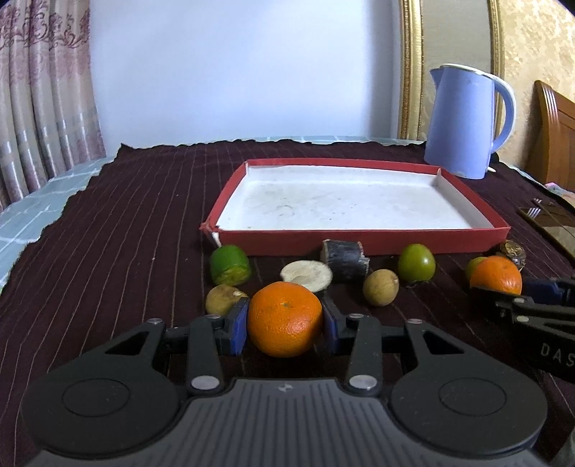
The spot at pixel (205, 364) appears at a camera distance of 6.9cm.
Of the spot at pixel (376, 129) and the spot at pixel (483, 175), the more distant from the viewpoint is the spot at pixel (376, 129).
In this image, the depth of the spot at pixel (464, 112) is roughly 40.2cm.
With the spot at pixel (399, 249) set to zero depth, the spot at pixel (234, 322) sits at -13.0cm.
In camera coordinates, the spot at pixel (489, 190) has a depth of 39.6cm.
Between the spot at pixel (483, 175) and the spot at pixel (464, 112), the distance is 14.8cm.
